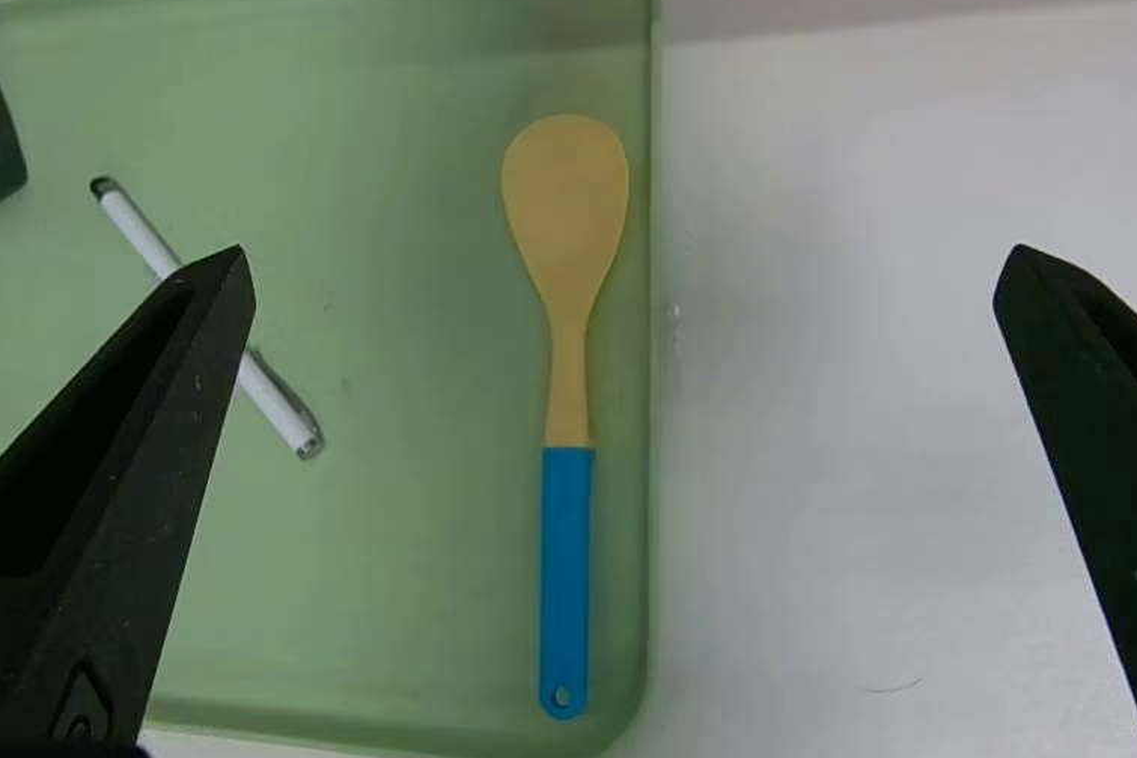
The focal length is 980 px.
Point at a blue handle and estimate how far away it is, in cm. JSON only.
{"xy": [565, 460], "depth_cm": 29.1}
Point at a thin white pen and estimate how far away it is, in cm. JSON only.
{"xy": [283, 422], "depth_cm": 32.7}
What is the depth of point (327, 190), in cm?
34.5
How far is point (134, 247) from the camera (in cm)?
35.7
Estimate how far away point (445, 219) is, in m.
0.330
